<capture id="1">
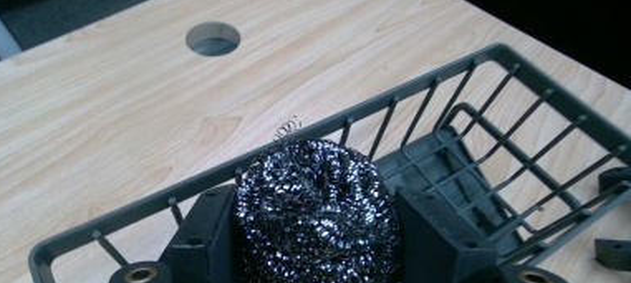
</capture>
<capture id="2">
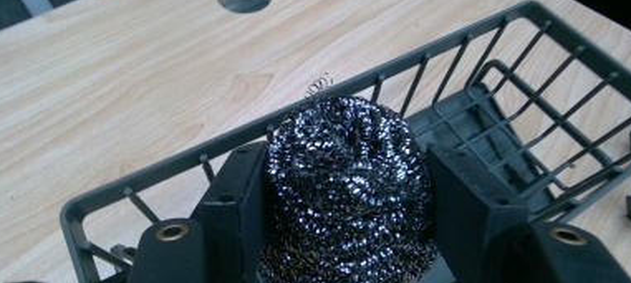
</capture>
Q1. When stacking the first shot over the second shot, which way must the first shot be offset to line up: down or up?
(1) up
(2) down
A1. (1) up

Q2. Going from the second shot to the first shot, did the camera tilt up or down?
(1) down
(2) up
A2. (2) up

